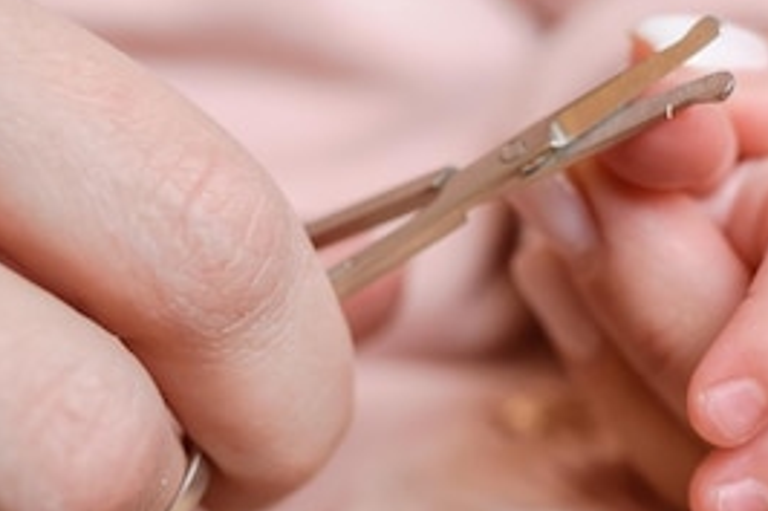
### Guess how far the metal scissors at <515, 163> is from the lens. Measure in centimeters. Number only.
25.2

